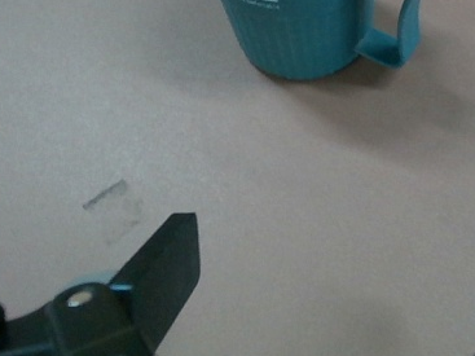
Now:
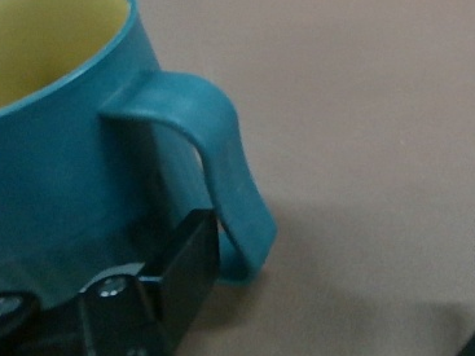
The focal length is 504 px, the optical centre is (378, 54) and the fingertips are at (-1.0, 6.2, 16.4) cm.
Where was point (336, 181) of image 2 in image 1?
[454, 15]
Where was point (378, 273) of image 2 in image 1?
[472, 86]
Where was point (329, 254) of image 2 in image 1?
[442, 63]
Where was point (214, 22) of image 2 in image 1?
out of view
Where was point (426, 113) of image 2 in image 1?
out of view
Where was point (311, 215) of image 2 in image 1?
[433, 33]
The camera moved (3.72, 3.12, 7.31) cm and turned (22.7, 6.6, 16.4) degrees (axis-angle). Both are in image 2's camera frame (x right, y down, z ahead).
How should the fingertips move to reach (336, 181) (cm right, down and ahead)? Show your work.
Match in image 1: (454, 15)
Lens distortion: small
With the camera's turn undone = (454, 15) rotated by (-22.7, -6.6, -16.4) degrees = (412, 204)
Disparity in x = 412 - 336 = 76 px
Pixels from centre = 412 - 378 = 34 px
Depth = (focal length * move right - pixels from centre * move ahead) / disparity = (504 * 3.72 - 34 * 7.31) / 76 = (1874.88 - 248.54) / 76 = 1626.34 / 76 = 21.4 cm
Right of the camera = (x - centre x) * depth / focal length = (336 - 378) * 21.4 / 504 = -1.8 cm
Down from the camera = (y - centre y) * depth / focal length = (181 - 54) * 21.4 / 504 = 5.4 cm
From the fingertips = (right, down, depth) - fingertips = (-1.8, 5.4, 21.4) - (-1.0, 6.2, 16.4) = (-0.8, -0.8, 5.0) cm
Would the fingertips close on that exact spot? no
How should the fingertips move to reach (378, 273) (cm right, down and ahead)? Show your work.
Match in image 1: (472, 86)
Lens distortion: small
With the camera's turn undone = (472, 86) rotated by (-22.7, -6.6, -16.4) degrees = (455, 275)
Disparity in x = 455 - 378 = 77 px
Pixels from centre = 455 - 378 = 77 px
Depth = (focal length * move right - pixels from centre * move ahead) / disparity = (504 * 3.72 - 77 * 7.31) / 77 = (1874.88 - 562.87) / 77 = 1312.01 / 77 = 17.0 cm
Right of the camera = (x - centre x) * depth / focal length = (378 - 378) * 17.0 / 504 = 0.0 cm
Down from the camera = (y - centre y) * depth / focal length = (273 - 54) * 17.0 / 504 = 7.4 cm
From the fingertips = (right, down, depth) - fingertips = (0.0, 7.4, 17.0) - (-1.0, 6.2, 16.4) = (1.0, 1.2, 0.6) cm
Would the fingertips close on that exact spot? maybe
